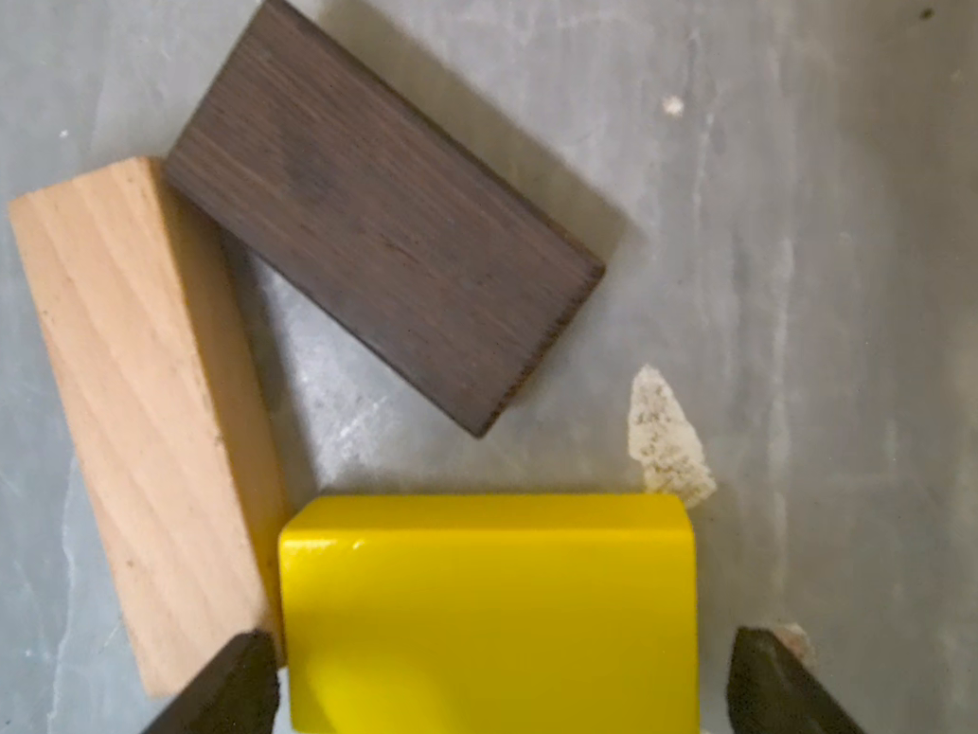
the dark brown block @ (454, 279) real width: 2.8 centimetres
the dark brown block @ (454, 279) depth (from camera): 8.7 centimetres
the yellow block @ (473, 615) z-depth: 9.0 centimetres
the dark brown block @ (454, 279) span: 5.7 centimetres
